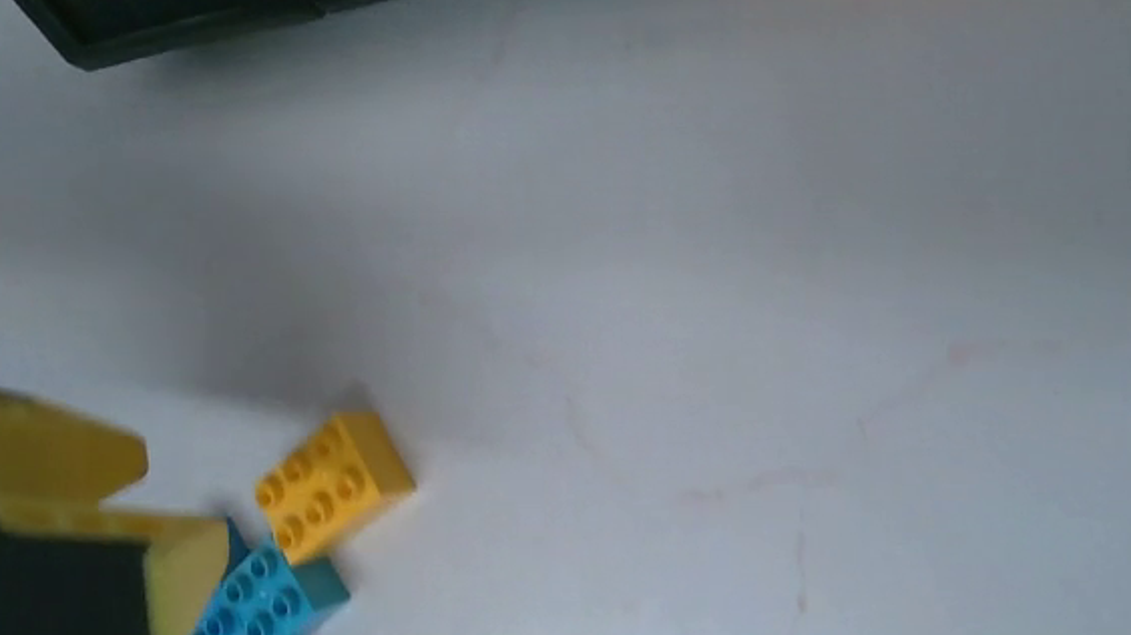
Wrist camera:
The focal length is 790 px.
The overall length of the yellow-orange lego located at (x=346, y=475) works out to 5.1 cm.
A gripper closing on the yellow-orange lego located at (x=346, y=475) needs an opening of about 3.3 cm.
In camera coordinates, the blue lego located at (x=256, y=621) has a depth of 27.3 cm.
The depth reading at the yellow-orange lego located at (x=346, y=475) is 25.2 cm.
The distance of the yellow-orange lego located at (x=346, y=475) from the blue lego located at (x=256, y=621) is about 6.8 cm.
